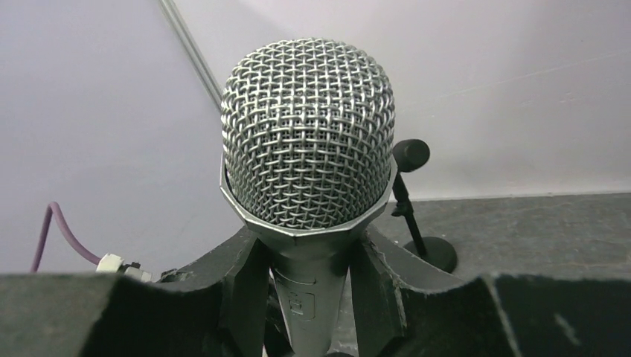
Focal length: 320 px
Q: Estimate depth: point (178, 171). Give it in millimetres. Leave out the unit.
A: 894
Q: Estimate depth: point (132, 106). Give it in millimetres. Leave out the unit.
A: 814
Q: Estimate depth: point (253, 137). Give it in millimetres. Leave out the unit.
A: 74
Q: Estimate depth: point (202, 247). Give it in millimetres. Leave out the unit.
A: 932
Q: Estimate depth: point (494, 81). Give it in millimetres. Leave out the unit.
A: 596
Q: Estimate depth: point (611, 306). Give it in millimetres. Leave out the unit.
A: 32
